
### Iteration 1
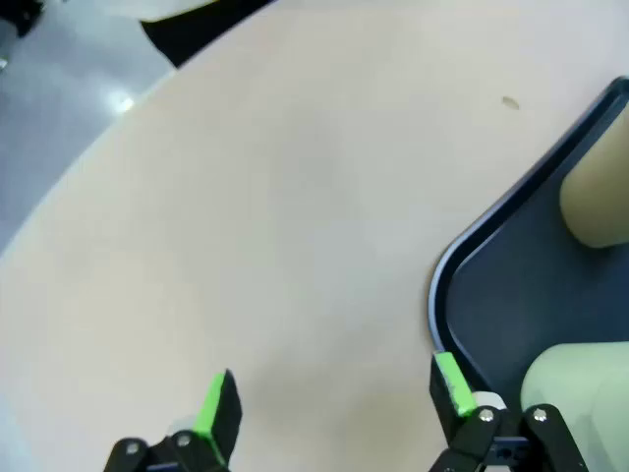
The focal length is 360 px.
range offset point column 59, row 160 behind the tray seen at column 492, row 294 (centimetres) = 121.4

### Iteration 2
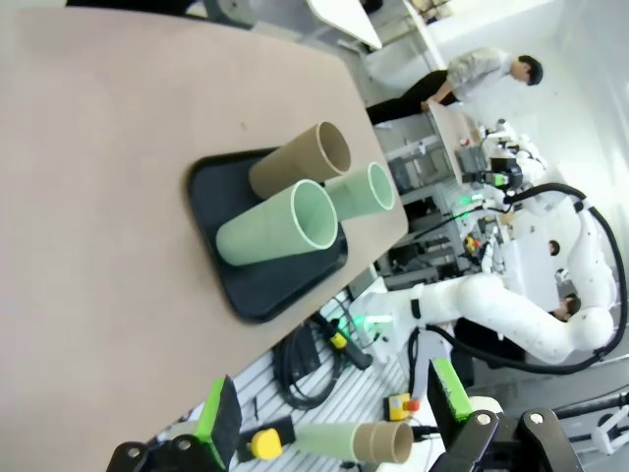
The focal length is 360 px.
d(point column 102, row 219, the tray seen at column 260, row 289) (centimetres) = 26.2
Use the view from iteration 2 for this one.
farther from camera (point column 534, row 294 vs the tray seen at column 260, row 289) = point column 534, row 294
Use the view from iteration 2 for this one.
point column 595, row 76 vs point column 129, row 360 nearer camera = point column 129, row 360
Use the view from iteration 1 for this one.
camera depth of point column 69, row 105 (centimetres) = 150.6
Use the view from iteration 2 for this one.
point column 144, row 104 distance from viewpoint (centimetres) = 44.8
